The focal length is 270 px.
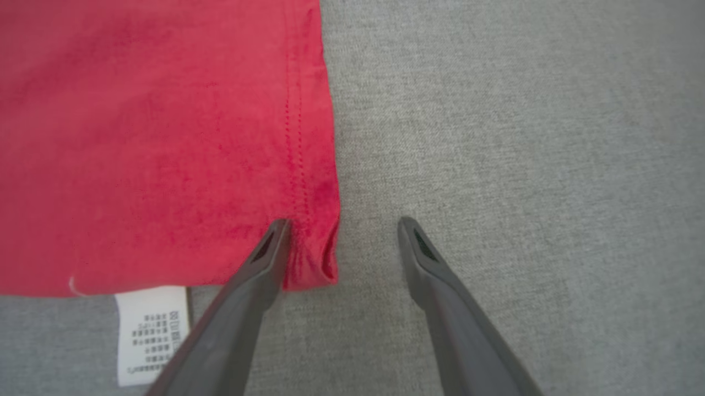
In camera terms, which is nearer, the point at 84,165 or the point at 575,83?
the point at 84,165

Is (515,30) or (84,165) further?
(515,30)

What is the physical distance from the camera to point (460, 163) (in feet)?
0.344

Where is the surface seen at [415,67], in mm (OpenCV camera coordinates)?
(29, -57, 118)

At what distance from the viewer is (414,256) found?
8.2 centimetres

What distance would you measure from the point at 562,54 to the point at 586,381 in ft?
0.458

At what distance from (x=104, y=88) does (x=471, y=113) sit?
5.80 inches

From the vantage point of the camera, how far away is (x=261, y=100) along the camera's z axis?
0.346ft

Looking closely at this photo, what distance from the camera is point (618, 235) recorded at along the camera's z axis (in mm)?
98

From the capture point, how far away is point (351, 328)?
0.291 ft

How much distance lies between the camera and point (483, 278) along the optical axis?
0.093m

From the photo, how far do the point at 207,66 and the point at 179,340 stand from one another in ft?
0.336

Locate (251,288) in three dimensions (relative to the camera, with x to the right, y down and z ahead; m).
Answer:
(-0.027, 0.026, 0.075)

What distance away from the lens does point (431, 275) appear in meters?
0.076

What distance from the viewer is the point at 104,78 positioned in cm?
10.2

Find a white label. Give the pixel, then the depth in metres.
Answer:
[151, 333], 0.087 metres

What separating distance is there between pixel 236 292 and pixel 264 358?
2.9cm
